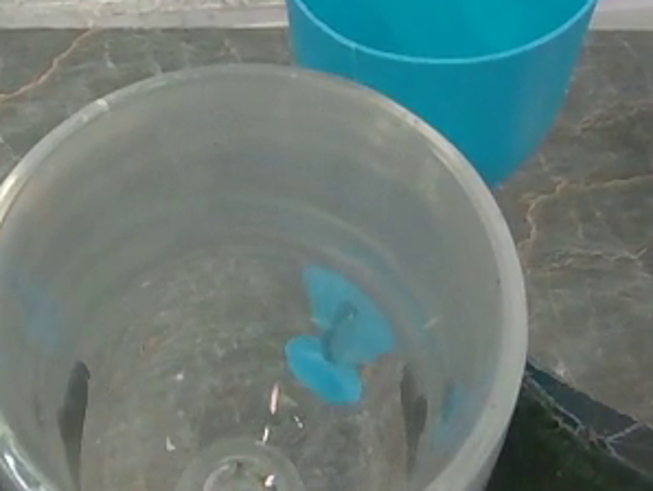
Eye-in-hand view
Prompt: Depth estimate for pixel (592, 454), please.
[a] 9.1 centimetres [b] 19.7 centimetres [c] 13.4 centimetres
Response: a

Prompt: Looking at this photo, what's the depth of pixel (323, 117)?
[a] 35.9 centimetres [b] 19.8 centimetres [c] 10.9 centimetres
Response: c

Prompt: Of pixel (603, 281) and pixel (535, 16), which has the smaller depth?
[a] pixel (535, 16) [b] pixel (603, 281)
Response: a

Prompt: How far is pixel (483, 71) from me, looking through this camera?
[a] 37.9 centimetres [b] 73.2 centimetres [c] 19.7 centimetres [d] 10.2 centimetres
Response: c

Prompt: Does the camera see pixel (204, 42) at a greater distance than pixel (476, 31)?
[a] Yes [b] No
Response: a

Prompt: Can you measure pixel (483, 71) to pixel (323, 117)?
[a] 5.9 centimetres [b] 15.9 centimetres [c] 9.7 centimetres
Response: c

